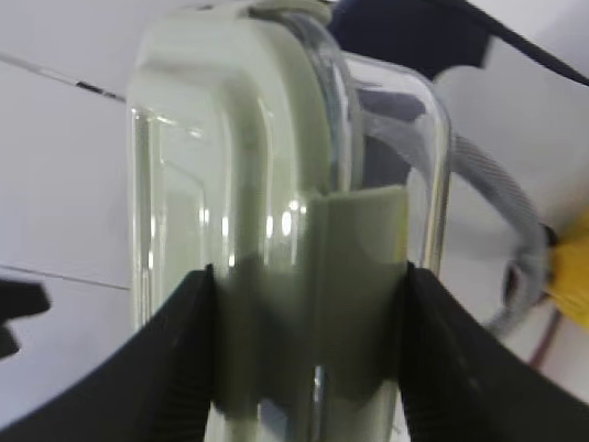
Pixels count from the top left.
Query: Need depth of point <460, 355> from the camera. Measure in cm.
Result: ~8.2 centimetres
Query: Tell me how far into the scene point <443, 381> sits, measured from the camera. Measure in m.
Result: ~0.083 metres
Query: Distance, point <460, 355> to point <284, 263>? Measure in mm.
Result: ~32 millimetres
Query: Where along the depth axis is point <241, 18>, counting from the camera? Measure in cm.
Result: ~10.4 centimetres
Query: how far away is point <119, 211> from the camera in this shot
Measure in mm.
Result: ~1178 millimetres
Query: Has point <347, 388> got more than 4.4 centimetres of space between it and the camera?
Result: yes
